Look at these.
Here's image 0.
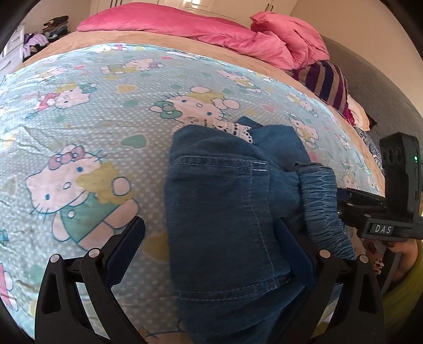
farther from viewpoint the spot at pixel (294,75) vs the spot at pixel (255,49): the spot at pixel (294,75)
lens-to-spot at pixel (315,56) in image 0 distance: 68.2 cm
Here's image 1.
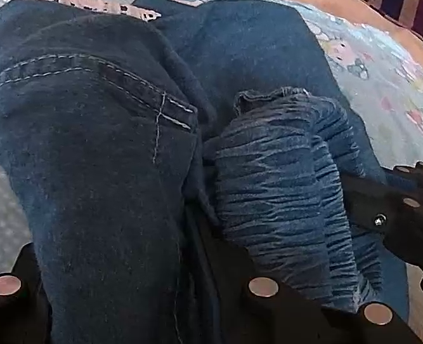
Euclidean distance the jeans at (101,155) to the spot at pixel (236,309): 4.9 cm
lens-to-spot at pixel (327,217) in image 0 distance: 10.2 cm
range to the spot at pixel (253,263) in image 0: 8.5 cm
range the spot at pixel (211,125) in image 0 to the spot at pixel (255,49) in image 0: 71.8 cm
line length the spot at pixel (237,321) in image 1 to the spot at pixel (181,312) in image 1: 1.7 cm
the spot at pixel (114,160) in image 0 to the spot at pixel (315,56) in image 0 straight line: 122.6 cm
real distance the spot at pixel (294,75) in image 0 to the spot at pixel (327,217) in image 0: 94.2 cm
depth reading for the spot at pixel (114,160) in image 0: 13.1 cm
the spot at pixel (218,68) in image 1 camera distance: 16.8 cm
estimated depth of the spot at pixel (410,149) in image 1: 42.2 cm
